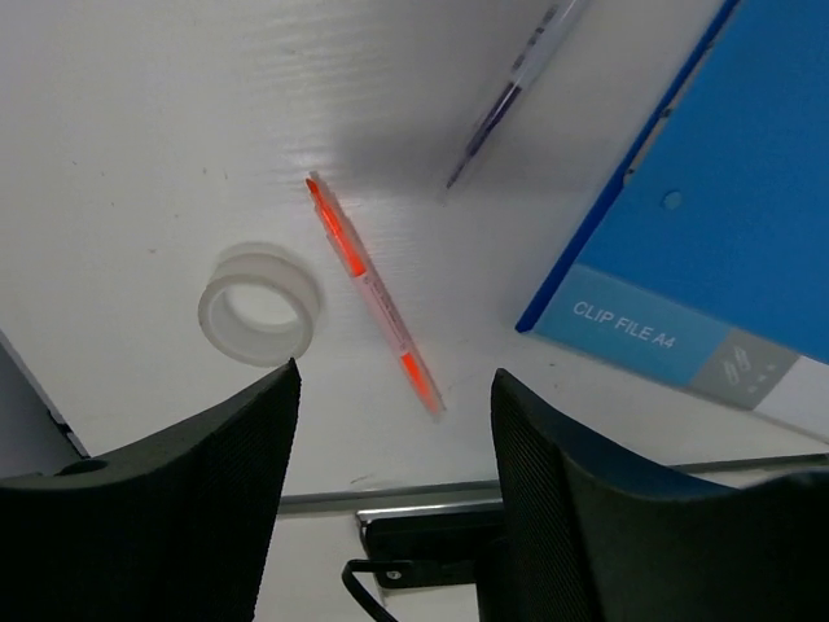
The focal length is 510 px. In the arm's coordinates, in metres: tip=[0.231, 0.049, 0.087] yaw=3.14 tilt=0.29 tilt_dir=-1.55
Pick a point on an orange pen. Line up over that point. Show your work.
Orange pen: pixel (369, 292)
Spot straight below the gripper: (402, 244)
Offset right in the picture ≈ -0.016 m
Offset up in the picture ≈ -0.024 m
Picture right, in the arm's axes = (cos(yaw), sin(yaw)) = (cos(3.14), sin(3.14)) = (-1.000, 0.002)
Picture up, in the arm's axes = (-sin(yaw), cos(yaw)) = (-0.002, -1.000)
Move = offset right * picture right + offset up * picture up = -0.016 * (-1.000, 0.002) + (-0.024) * (-0.002, -1.000) = (0.016, 0.024) m
New position = tip + move = (0.231, 0.049) + (0.016, 0.024) = (0.247, 0.073) m
Length of the move = sqrt(0.016^2 + 0.024^2) = 0.029 m
Already lined up (within 0.02 m)? 0.029 >= 0.02, so no
